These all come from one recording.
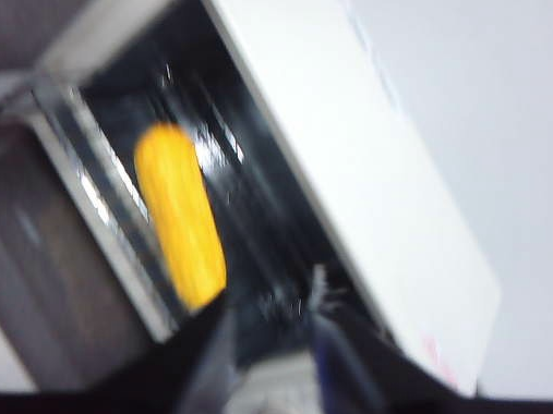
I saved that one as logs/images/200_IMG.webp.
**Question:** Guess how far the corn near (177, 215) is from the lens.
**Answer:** 321 millimetres

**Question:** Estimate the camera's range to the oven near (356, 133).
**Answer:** 350 millimetres

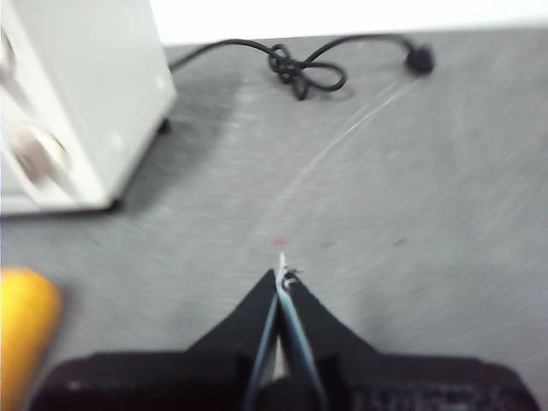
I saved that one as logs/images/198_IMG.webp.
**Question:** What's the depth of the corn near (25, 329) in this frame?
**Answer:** 230 millimetres

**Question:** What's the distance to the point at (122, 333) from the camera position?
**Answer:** 248 millimetres

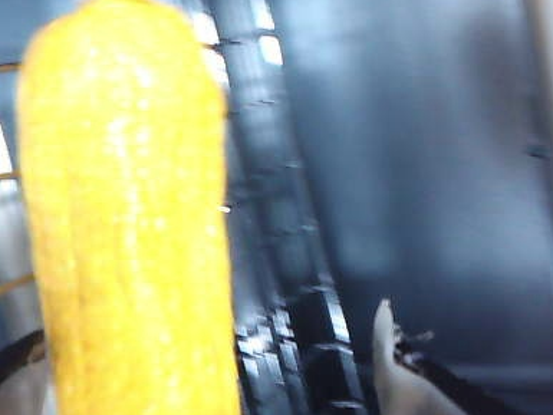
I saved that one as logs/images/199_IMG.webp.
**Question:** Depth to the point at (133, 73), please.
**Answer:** 122 millimetres

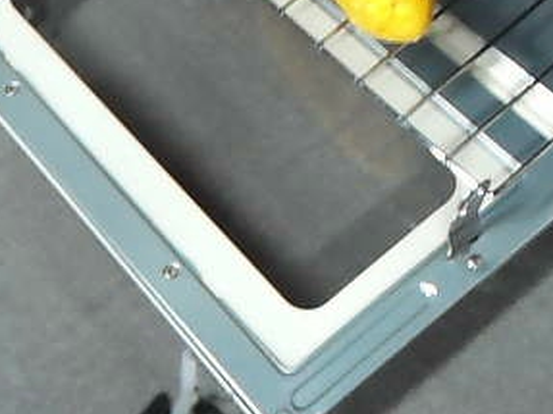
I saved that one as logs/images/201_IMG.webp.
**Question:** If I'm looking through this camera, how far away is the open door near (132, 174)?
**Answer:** 378 millimetres

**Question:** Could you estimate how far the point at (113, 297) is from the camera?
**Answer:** 397 millimetres

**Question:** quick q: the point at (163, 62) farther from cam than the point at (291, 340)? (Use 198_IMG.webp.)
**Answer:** yes

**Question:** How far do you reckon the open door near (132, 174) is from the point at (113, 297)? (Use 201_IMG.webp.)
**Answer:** 61 millimetres

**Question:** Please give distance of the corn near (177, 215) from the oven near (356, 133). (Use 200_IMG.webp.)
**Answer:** 137 millimetres

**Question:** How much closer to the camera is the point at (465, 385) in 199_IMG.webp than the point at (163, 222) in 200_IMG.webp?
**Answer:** 213 millimetres

